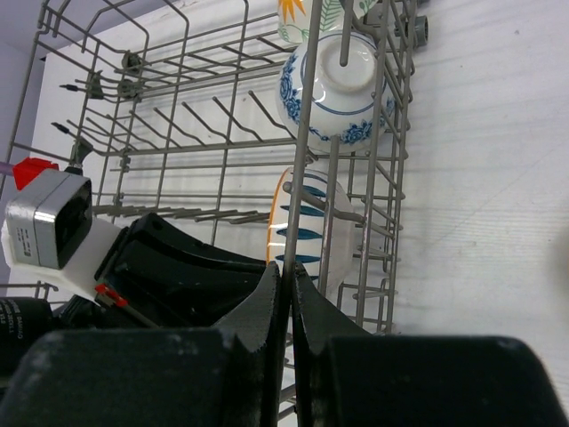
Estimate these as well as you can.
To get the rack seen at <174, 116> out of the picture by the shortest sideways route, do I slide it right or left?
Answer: left
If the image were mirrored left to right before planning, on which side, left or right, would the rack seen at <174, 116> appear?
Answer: right
